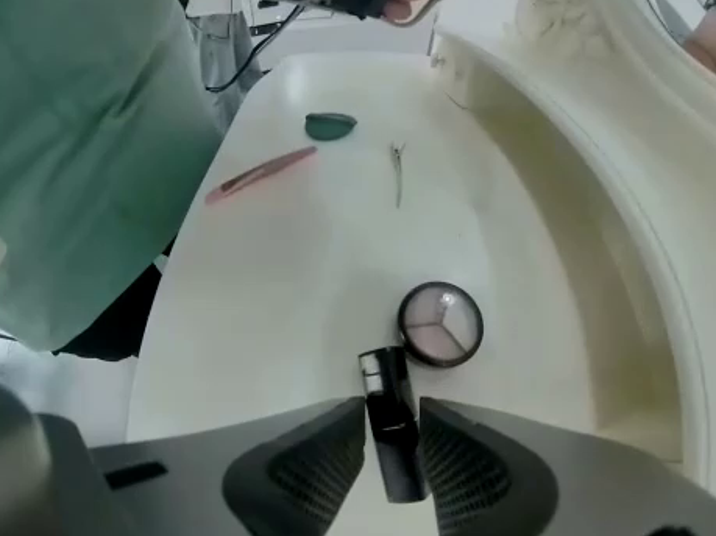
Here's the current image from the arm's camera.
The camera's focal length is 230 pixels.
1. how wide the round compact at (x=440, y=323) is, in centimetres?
approximately 5 cm
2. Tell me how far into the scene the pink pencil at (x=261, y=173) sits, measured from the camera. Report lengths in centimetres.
approximately 19 cm
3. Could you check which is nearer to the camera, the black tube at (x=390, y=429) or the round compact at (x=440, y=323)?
the black tube
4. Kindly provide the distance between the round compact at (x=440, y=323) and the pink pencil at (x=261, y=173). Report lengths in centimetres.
approximately 20 cm
